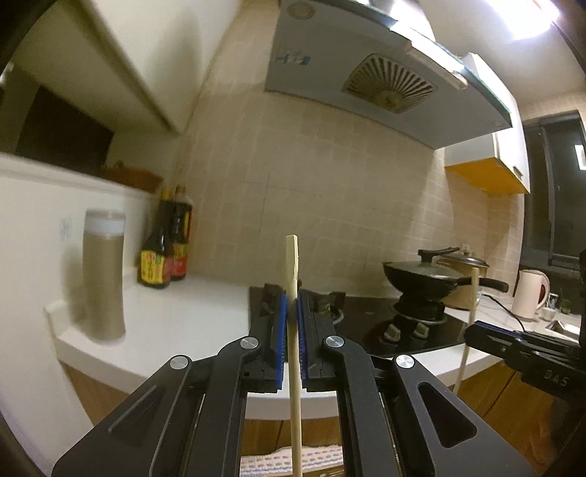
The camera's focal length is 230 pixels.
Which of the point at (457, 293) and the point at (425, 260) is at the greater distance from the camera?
point at (457, 293)
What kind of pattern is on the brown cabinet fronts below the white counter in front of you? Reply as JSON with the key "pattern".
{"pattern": "wood grain"}
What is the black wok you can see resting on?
the stove burner
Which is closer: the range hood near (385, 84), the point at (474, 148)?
range hood near (385, 84)
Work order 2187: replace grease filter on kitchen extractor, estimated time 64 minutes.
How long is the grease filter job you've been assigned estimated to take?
64 minutes
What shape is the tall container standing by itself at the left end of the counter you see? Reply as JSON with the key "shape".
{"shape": "cylinder"}
